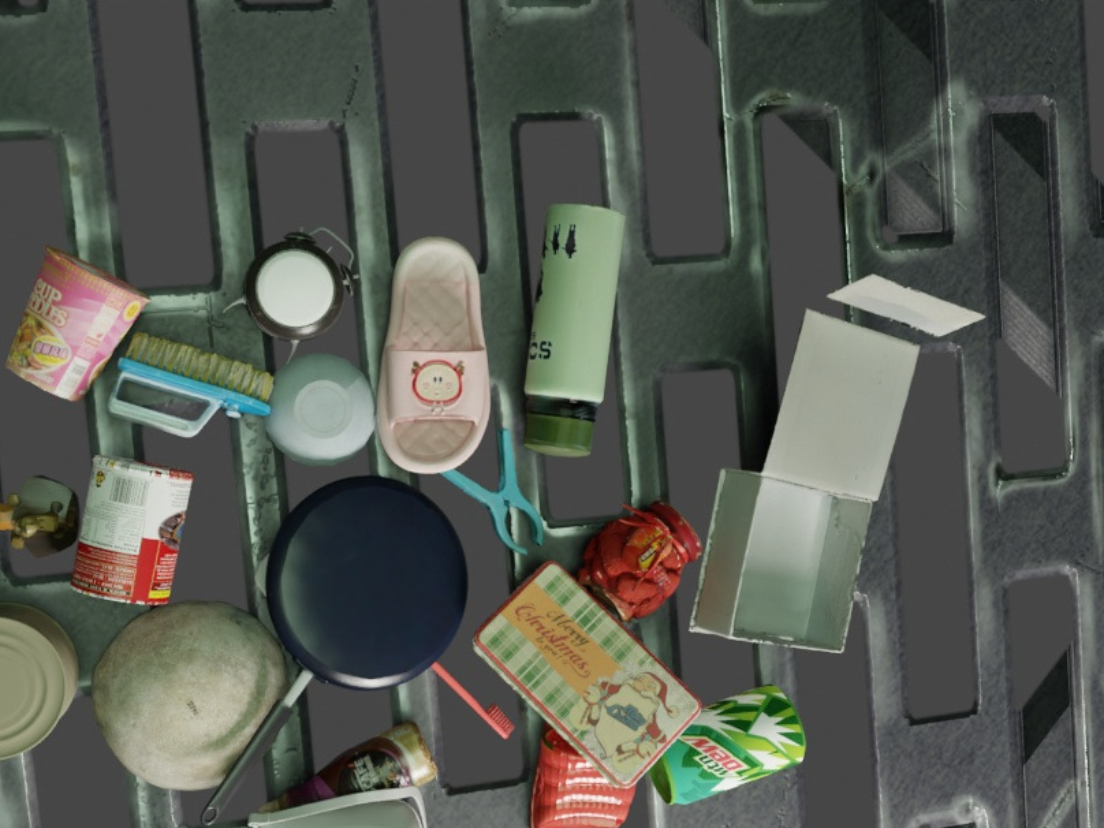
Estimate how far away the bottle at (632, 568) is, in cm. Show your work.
Edges: (599, 598), (682, 515)
Physical span ≈ 11.2 cm
Span in the image = √((682 − 599)² + (598 − 515)²) = 117 px
Focal length ≈ 1250 px
Distance from the camera = focal length × physical span / span in the image = 1250 × 11.2 / 117 = 119.7 cm
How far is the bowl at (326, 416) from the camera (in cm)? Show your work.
Edges: (319, 353), (319, 465)
Physical span ≈ 10.4 cm
Span in the image = 465 − 353 = 112 px
Distance from the camera = focal length × physical span / span in the image = 1250 × 10.4 / 112 = 116.1 cm
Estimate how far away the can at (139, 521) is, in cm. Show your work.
Edges: (144, 463), (116, 602)
Physical span ≈ 12.5 cm
Span in the image = √((144 − 116)² + (602 − 463)²) = 142 px
Distance from the camera = focal length × physical span / span in the image = 1250 × 12.5 / 142 = 110.0 cm
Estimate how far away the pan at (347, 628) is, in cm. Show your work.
Edges: (419, 492), (204, 823)
Physical span ≈ 35.7 cm
Span in the image = √((419 − 204)² + (823 − 492)²) = 395 px
Distance from the camera = focal length × physical span / span in the image = 1250 × 35.7 / 395 = 113.0 cm
